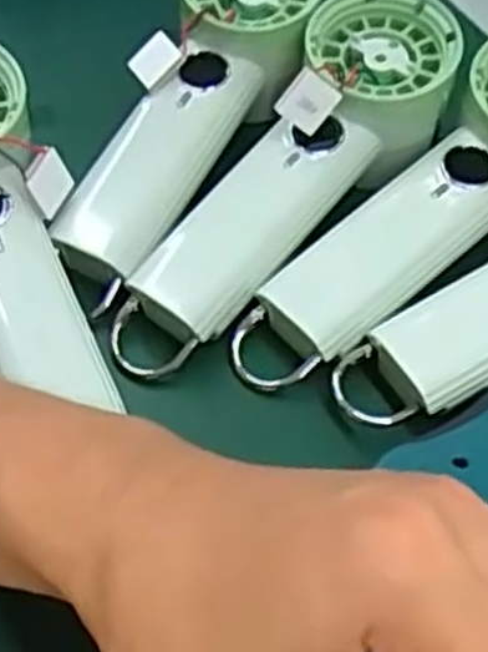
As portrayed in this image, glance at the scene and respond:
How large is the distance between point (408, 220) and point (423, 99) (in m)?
0.053

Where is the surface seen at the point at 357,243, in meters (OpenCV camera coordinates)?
(0.045, -0.032, 0.381)

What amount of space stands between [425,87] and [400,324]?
100mm

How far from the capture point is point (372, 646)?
0.636 ft

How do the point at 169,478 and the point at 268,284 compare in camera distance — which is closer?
the point at 169,478

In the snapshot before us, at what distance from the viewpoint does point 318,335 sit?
356 millimetres

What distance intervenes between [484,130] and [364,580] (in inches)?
9.84

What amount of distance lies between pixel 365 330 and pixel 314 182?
0.213 feet

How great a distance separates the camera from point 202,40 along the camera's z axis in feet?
1.333

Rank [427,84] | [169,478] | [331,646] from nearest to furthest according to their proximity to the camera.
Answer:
[331,646] < [169,478] < [427,84]

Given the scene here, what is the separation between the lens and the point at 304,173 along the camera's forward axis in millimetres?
386

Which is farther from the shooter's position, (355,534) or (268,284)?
(268,284)

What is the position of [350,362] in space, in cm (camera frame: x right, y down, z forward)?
(4.0, 1.4, 36.4)

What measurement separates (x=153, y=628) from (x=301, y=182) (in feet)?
0.723

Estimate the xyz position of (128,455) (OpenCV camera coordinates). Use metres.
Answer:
(-0.030, 0.033, 0.244)

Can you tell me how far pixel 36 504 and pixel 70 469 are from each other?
0.012 meters

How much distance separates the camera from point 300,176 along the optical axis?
386 millimetres

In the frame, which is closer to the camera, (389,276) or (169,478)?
(169,478)

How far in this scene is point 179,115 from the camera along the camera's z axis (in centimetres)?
40.0

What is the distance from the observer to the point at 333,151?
38.7 centimetres

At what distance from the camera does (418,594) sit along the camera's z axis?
0.188m

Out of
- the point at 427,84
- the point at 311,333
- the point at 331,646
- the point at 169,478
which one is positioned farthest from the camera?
the point at 427,84

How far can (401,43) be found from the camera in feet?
1.348
